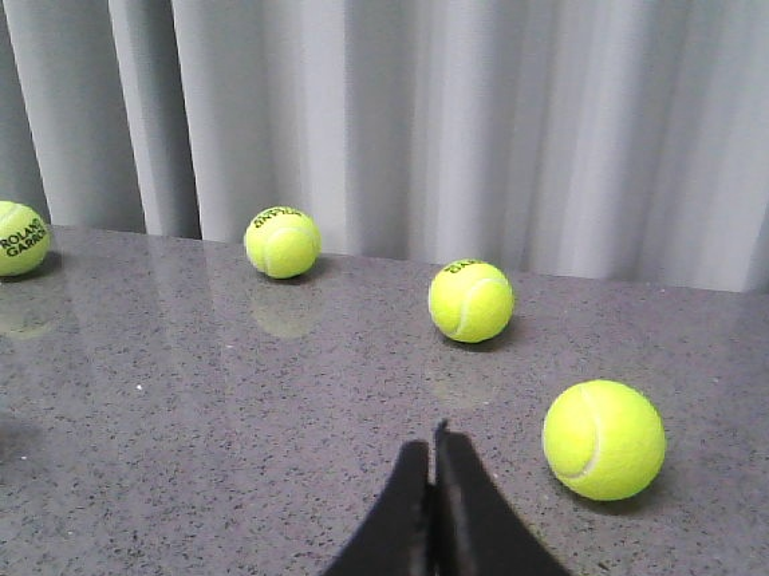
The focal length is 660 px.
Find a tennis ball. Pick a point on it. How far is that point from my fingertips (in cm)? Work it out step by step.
Where the fingertips would meet: at (441, 487), depth ≈ 11.7 cm
Tennis ball: at (603, 438), depth ≈ 35.0 cm
Forward = object depth - fingertip depth = 35.0 - 11.7 = 23.3 cm
Right of the fingertips ≈ 9.2 cm
Down from the fingertips ≈ 3.8 cm
Straight-line distance = sqrt(forward^2 + right^2 + down^2) = sqrt(23.3^2 + 9.2^2 + 3.8^2) = 25.3 cm
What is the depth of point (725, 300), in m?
0.626
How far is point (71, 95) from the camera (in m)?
0.680
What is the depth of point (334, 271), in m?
0.651
